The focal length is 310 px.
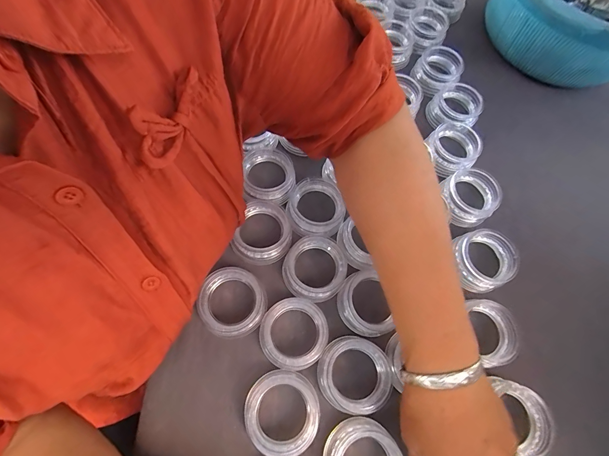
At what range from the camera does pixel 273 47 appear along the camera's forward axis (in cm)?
19.4

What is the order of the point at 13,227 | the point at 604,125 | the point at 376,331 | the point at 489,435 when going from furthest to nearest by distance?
the point at 604,125 → the point at 376,331 → the point at 489,435 → the point at 13,227

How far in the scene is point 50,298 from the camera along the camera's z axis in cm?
18.1

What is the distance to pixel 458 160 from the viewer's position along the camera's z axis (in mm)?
383

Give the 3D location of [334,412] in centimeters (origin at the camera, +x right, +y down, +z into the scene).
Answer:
(2.8, 17.5, 29.0)

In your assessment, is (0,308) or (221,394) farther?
(221,394)

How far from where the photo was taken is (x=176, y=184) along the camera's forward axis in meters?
0.212

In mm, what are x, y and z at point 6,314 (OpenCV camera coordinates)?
(-160, 47, 165)

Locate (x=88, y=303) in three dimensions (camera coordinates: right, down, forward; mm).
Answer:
(-140, 49, 199)

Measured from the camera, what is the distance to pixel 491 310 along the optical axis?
318 mm

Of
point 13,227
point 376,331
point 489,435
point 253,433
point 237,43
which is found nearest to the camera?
point 13,227

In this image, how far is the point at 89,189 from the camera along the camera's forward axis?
17.3cm

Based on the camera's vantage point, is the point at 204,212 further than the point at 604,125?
No

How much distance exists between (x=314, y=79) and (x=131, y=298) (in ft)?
0.665

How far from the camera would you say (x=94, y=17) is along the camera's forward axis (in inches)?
5.27

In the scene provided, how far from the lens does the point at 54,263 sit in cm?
17.8

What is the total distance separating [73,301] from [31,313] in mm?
20

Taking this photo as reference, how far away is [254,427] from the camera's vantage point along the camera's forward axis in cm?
27.1

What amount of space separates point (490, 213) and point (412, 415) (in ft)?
0.820

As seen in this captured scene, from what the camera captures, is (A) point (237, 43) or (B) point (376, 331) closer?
(A) point (237, 43)

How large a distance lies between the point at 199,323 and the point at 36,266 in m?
0.164

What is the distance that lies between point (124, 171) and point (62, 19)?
7.3cm

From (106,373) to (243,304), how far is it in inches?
5.05
